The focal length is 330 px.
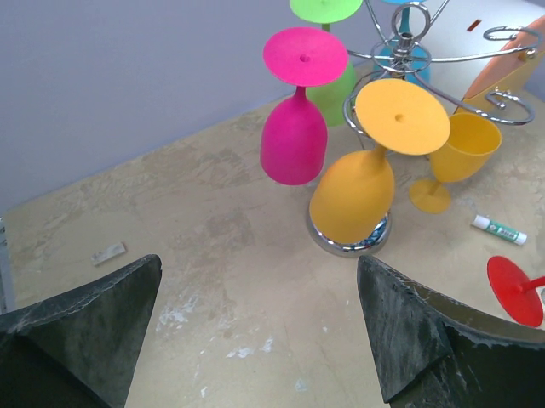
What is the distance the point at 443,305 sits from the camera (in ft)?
0.291

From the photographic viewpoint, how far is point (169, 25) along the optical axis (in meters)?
0.539

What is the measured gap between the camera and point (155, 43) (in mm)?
548

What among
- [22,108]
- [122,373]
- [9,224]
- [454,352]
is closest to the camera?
[454,352]

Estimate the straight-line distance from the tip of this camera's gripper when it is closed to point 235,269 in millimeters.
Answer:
412

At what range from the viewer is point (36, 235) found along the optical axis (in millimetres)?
590

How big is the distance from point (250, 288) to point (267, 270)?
4.0 centimetres

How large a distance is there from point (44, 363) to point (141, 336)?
55 mm

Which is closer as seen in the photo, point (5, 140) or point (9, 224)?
point (5, 140)

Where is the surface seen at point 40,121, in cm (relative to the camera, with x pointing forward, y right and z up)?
(53.9, -38.9, 14.1)

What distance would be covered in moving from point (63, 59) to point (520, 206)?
803mm

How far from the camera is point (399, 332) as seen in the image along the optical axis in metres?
0.100

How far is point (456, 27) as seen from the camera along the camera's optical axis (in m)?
0.491

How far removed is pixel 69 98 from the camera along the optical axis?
1.761 feet

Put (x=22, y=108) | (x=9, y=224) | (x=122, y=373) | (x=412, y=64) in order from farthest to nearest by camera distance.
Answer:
(x=9, y=224) → (x=22, y=108) → (x=412, y=64) → (x=122, y=373)

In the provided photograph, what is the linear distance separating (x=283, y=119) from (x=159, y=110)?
0.382m

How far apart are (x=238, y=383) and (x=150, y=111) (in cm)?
50.0

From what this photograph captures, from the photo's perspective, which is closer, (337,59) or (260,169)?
(337,59)

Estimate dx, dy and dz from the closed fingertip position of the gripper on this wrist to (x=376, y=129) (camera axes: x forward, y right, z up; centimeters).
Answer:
(9.5, 8.2, 8.2)

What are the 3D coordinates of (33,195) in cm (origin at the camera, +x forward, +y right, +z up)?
(62.9, -46.7, 2.3)

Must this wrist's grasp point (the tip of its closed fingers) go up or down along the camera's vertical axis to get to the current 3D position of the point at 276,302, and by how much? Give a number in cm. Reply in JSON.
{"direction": "down", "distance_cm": 12.4}

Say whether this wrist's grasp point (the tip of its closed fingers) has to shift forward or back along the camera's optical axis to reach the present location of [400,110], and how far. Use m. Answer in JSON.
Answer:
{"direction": "forward", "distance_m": 0.112}

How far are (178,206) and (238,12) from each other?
14.33 inches

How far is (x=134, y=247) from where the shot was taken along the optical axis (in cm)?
57.3

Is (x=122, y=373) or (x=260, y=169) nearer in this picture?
(x=122, y=373)

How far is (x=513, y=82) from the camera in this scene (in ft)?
1.846

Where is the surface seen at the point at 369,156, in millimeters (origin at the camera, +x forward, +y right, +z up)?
(302, 84, 46)
